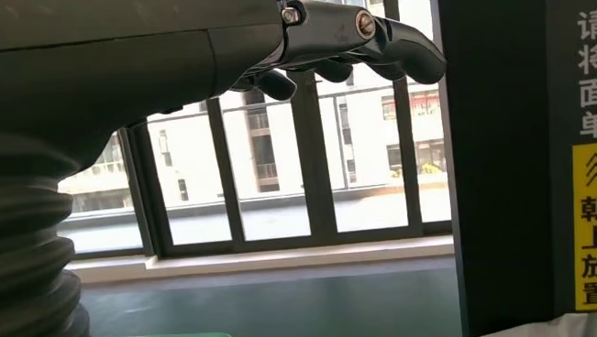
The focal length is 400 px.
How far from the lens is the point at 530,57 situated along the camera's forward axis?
177 mm

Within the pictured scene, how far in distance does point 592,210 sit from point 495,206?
0.047 m

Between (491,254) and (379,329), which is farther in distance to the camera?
(379,329)

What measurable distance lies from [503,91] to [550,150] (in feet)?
0.125

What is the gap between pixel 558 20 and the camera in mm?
171

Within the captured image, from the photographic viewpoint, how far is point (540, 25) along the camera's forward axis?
17.3cm

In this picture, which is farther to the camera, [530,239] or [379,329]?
[379,329]

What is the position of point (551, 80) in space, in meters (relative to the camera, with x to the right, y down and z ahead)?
(0.120, -0.042, 0.177)

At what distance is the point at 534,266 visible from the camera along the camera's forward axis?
0.198 m

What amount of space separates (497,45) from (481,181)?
6.8 centimetres

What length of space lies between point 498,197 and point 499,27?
3.29 inches

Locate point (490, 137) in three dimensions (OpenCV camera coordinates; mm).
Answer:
(96, -15, 190)

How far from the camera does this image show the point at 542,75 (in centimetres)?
17.8

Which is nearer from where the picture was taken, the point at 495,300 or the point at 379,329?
the point at 495,300

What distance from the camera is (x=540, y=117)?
18.2cm

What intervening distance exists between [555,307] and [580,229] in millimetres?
46

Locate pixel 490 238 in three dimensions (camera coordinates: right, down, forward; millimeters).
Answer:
(102, 37, 201)

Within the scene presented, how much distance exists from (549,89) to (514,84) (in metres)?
0.016

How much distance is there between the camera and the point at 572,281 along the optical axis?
0.637ft

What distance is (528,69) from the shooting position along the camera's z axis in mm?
179

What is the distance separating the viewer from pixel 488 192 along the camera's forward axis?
0.643 ft
